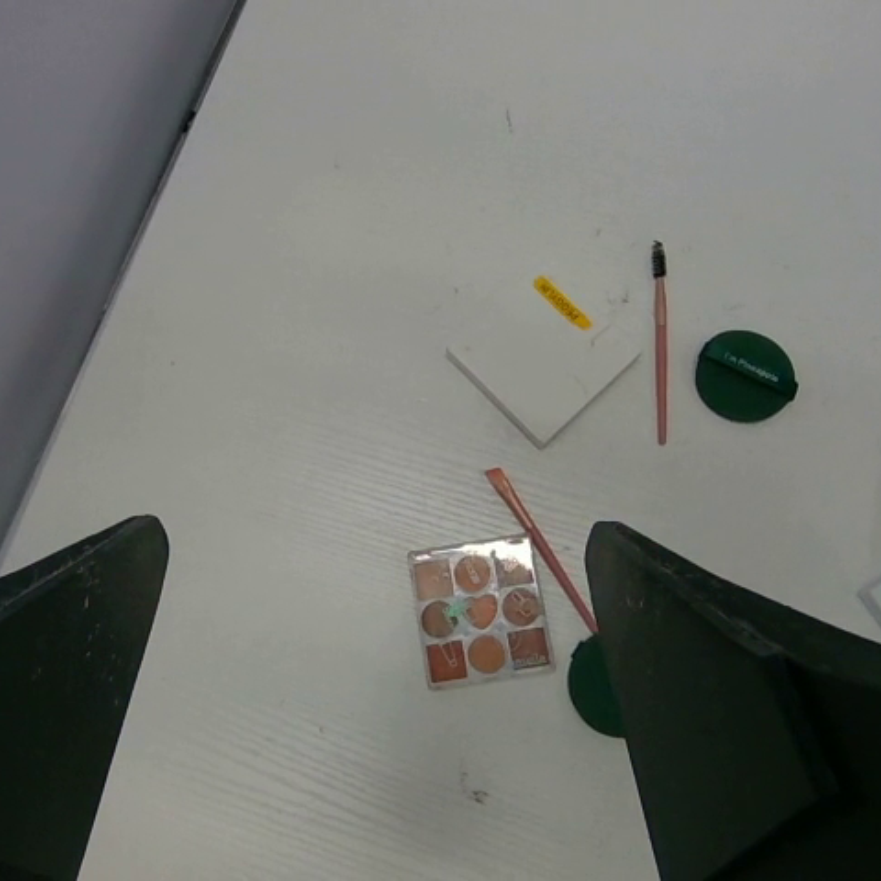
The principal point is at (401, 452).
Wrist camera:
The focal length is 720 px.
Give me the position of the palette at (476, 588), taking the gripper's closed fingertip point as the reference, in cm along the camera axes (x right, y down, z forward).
(4.3, 5.3, 21.9)

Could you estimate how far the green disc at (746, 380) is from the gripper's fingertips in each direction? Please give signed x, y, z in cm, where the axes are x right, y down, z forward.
(18.9, -5.5, 23.1)

